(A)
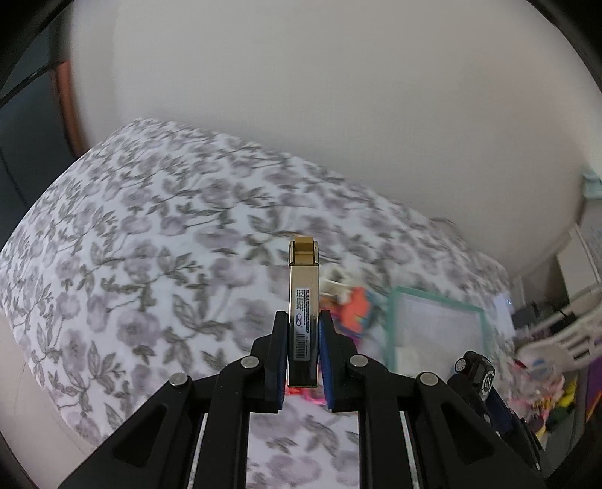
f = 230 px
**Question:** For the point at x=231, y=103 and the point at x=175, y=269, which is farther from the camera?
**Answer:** point at x=231, y=103

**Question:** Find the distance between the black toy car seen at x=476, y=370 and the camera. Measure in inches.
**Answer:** 4.5

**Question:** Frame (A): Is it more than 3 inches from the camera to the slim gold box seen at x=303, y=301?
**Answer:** yes

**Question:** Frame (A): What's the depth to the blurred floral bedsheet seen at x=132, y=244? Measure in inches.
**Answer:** 12.3

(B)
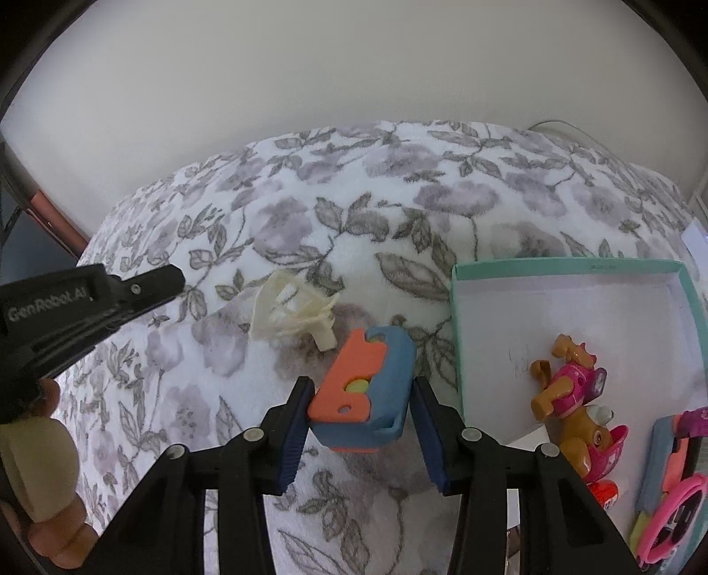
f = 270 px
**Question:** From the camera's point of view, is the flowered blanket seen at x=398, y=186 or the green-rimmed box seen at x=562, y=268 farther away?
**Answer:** flowered blanket

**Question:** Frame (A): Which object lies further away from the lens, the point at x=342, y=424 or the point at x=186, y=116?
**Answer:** point at x=186, y=116

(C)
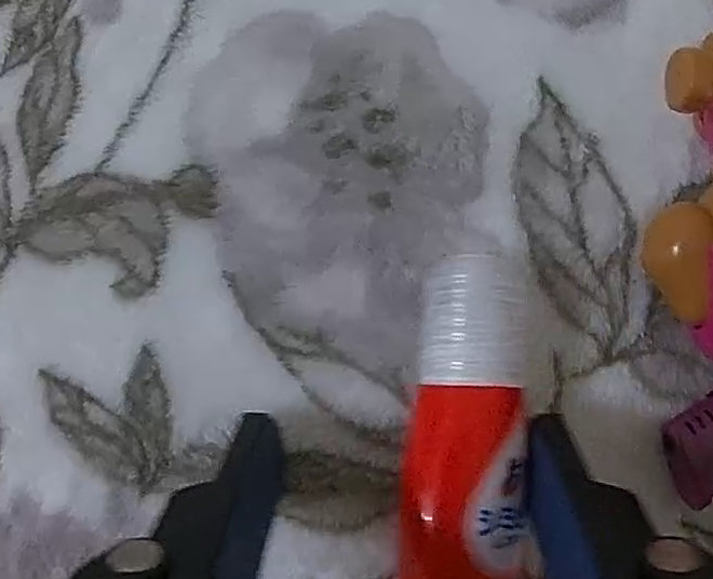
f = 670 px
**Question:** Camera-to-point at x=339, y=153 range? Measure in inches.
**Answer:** 5.3

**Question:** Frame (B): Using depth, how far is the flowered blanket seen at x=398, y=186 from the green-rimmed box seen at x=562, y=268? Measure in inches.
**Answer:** 6.0

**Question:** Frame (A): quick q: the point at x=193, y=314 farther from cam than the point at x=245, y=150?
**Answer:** no

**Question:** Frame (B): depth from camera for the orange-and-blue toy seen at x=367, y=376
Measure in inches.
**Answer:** 4.3

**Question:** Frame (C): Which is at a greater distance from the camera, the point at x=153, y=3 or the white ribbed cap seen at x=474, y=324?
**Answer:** point at x=153, y=3

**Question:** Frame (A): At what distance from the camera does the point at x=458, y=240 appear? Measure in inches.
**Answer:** 19.0

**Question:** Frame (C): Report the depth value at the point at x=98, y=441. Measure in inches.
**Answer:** 5.1

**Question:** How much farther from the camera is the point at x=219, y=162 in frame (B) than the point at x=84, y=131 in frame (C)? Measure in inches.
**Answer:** 8.5

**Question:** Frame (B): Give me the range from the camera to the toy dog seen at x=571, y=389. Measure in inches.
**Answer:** 3.9

